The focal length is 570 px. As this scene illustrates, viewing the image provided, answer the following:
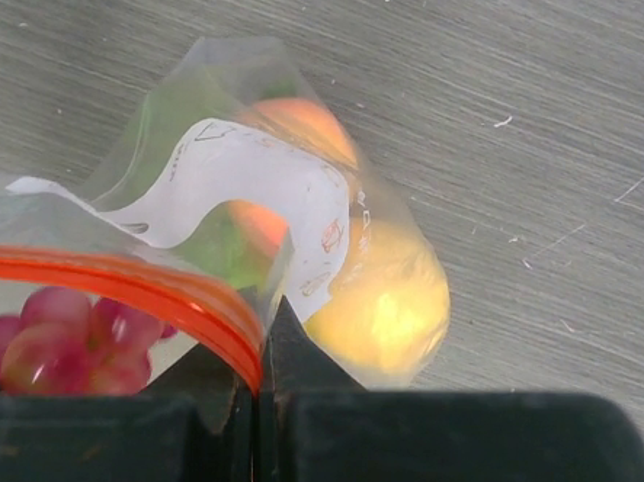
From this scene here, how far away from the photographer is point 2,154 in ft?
1.055

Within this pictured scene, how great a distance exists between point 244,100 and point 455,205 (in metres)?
0.144

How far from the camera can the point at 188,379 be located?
0.286 feet

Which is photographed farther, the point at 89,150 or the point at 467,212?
the point at 467,212

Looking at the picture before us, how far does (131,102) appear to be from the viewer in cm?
32.8

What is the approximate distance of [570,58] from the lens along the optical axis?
14.19 inches

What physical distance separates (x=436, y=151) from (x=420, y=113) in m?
0.025

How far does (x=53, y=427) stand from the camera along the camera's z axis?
33 millimetres

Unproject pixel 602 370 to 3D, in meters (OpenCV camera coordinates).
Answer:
(0.179, 0.083, 0.384)

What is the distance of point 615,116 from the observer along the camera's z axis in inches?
14.49

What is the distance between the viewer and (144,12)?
0.324 meters

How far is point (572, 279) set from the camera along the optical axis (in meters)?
0.375

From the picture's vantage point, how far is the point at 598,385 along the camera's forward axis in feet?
1.262

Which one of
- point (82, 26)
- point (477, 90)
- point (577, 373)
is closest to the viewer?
point (82, 26)

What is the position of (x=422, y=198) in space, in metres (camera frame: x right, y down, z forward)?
(0.061, -0.026, 0.357)

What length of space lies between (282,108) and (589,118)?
0.190 meters

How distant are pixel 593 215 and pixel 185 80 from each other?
0.265 meters

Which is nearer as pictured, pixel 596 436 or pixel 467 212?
pixel 596 436

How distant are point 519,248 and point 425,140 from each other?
0.298ft

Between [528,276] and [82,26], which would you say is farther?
[528,276]

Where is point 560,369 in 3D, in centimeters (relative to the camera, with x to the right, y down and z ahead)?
(15.2, 8.2, 38.0)

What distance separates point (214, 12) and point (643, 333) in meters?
0.336

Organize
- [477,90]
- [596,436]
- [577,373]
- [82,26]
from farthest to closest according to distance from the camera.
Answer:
[577,373]
[477,90]
[82,26]
[596,436]
